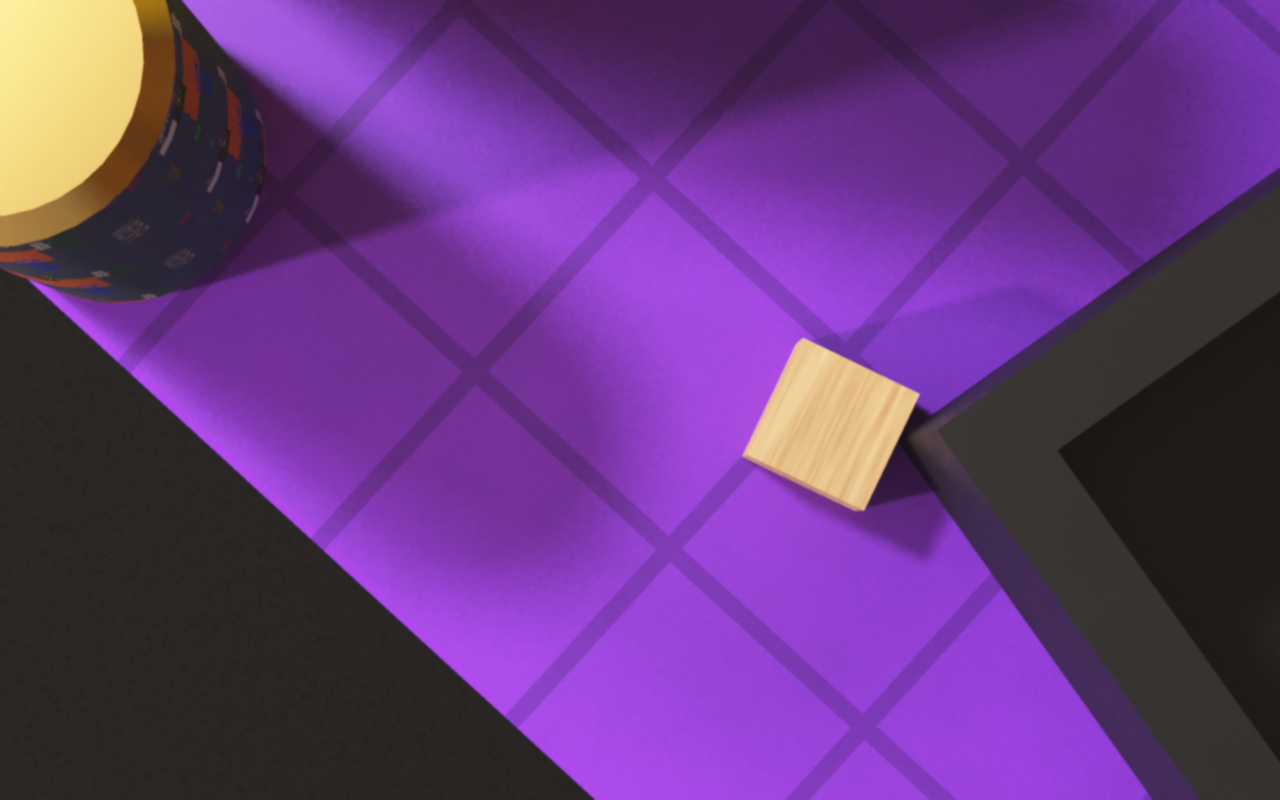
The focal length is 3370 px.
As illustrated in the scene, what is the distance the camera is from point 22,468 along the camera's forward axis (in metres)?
1.376

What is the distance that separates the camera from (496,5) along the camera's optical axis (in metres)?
0.609

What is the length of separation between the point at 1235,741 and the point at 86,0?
212mm

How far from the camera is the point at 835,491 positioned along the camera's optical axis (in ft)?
1.917

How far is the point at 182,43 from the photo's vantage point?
0.487 meters

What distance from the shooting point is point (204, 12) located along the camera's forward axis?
1.997 ft

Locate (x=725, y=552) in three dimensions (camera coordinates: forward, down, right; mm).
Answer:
(606, 27, 15)

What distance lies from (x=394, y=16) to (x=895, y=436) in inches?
4.69

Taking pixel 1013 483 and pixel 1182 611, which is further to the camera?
pixel 1182 611

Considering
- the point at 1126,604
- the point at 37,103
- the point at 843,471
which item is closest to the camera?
the point at 37,103

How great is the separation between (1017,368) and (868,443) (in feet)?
0.149

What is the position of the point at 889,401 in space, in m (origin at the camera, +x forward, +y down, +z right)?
(0.585, 0.000, 0.043)

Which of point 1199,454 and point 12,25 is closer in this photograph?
point 12,25

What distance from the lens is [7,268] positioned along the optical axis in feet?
1.724

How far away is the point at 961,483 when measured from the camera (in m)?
0.551

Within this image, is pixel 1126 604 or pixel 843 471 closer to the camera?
pixel 1126 604

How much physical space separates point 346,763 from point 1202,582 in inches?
31.83

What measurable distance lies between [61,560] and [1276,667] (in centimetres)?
84.7

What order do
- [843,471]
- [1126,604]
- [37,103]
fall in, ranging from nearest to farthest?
1. [37,103]
2. [1126,604]
3. [843,471]

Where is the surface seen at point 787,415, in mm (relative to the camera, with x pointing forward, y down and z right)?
(585, 3, 26)

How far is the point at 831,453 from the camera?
23.01 inches

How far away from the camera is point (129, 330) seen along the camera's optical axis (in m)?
0.607

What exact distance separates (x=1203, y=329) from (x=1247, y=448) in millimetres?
77
